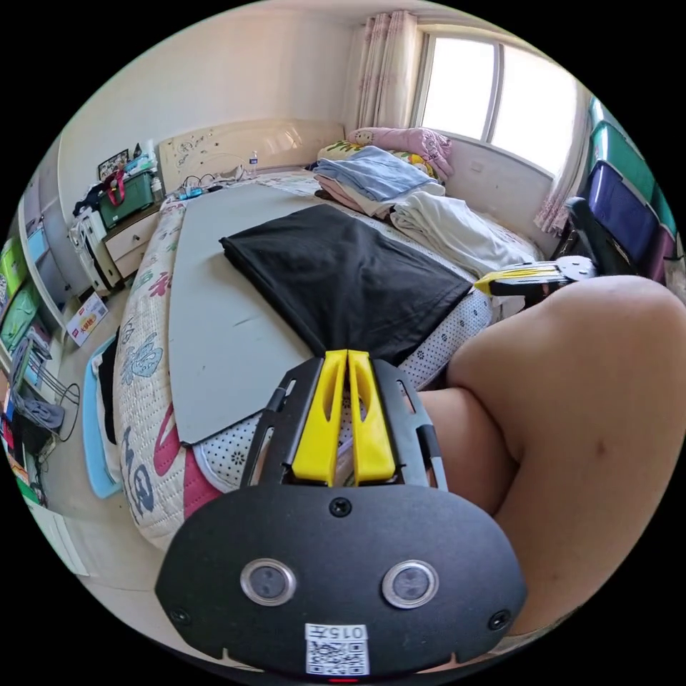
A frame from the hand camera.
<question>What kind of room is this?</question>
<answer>It is a bedroom with a large bed and a window.</answer>
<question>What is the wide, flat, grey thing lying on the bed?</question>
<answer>A grey board</answer>
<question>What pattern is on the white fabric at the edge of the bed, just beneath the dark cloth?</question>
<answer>Dark polka dots</answer>
<question>What is the true 3D distance from the grey board seen at (214, 336) to the spot seen at (343, 275) in mm? No need to be exact.</question>
<answer>206 millimeters.</answer>
